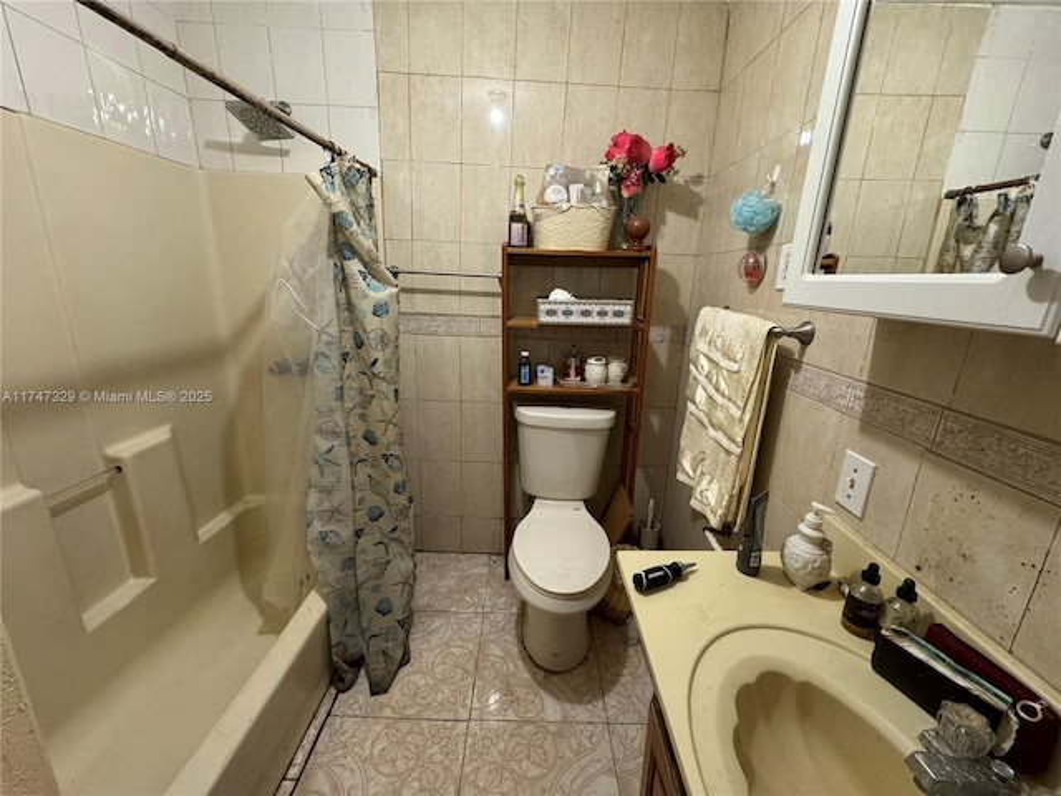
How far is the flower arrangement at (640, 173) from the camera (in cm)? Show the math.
Opposite edges: (685, 150), (622, 214)
Real size ≈ 30.6 cm
Size in pixels = √((685 - 622)² + (214 - 150)²) = 90 px
Focal length ≈ 410 px
Distance = focal length · real size / size in pixels = 410 · 30.6 / 90 = 139.4 cm
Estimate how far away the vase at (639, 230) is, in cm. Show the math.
Opposite edges: (637, 214), (637, 251)
Real size ≈ 13.1 cm
Size in pixels = 251 - 214 = 37 px
Distance = focal length · real size / size in pixels = 410 · 13.1 / 37 = 145.2 cm
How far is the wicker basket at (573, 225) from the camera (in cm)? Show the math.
Opposite edges: (531, 225), (612, 228)
Real size ≈ 28.2 cm
Size in pixels = √((612 - 531)² + (228 - 225)²) = 81 px
Distance = focal length · real size / size in pixels = 410 · 28.2 / 81 = 142.7 cm
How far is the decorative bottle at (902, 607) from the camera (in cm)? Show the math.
Opposite edges: (909, 577), (909, 630)
Real size ≈ 8.4 cm
Size in pixels = 630 - 577 = 53 px
Distance = focal length · real size / size in pixels = 410 · 8.4 / 53 = 65.0 cm
